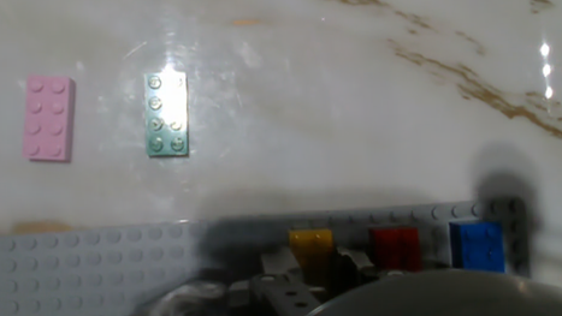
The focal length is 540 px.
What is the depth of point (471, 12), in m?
0.22
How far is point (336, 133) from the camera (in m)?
0.22
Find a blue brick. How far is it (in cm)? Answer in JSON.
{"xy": [475, 237], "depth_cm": 20.6}
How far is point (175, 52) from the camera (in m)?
0.22
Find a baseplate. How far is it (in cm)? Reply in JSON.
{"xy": [12, 294], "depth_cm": 20.7}
